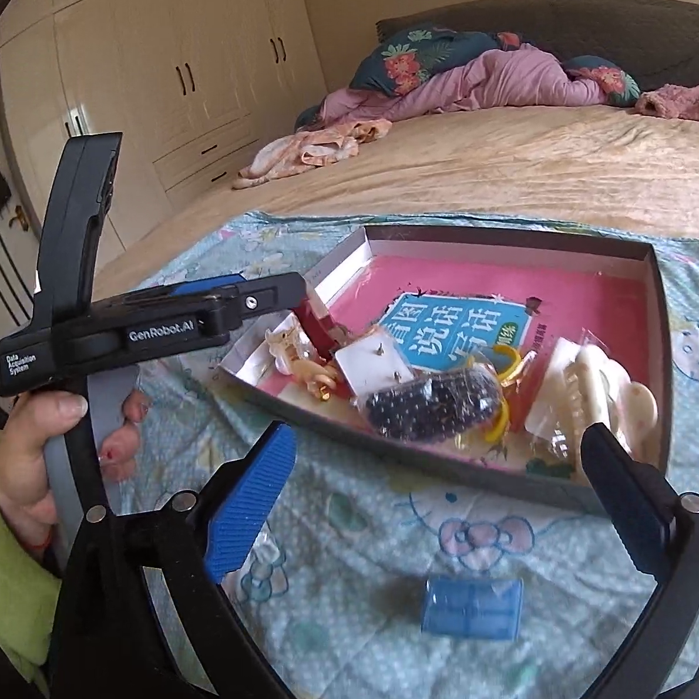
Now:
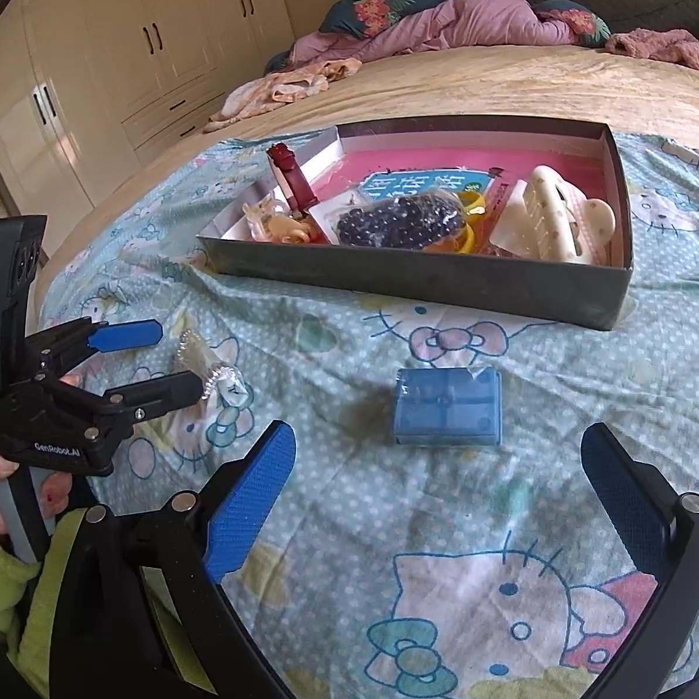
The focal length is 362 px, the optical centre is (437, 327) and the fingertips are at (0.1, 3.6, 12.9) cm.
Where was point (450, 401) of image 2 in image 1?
[474, 612]
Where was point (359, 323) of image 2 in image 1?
[390, 510]
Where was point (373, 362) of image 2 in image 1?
[403, 551]
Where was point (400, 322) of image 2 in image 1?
[430, 511]
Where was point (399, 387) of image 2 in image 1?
[429, 588]
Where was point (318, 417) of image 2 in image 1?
[350, 591]
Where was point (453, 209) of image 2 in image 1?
[489, 394]
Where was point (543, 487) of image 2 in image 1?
[550, 666]
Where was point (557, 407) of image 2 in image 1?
[572, 604]
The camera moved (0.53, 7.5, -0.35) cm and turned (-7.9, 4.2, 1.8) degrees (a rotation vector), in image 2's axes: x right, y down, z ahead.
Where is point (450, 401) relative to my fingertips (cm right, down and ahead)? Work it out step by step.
In image 1: (474, 612)
Lens distortion: too large to triangulate
Depth ~ 13.9 cm
Right of the camera = (x - centre x) * depth / focal length = (450 - 437) * 13.9 / 362 = 0.5 cm
Down from the camera = (y - centre y) * depth / focal length = (401 - 327) * 13.9 / 362 = 2.8 cm
From the fingertips = (right, down, depth) - fingertips = (0.5, 2.8, 13.9) - (0.1, 3.6, 12.9) = (0.4, -0.8, 1.0) cm
Between the fingers? maybe
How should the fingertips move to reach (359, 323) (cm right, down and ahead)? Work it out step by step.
In image 1: (390, 510)
Lens distortion: too large to triangulate
Depth ~ 18.7 cm
Right of the camera = (x - centre x) * depth / focal length = (359 - 437) * 18.7 / 362 = -4.0 cm
Down from the camera = (y - centre y) * depth / focal length = (323 - 327) * 18.7 / 362 = -0.2 cm
From the fingertips = (right, down, depth) - fingertips = (-4.0, -0.2, 18.7) - (0.1, 3.6, 12.9) = (-4.1, -3.8, 5.8) cm
Between the fingers? no
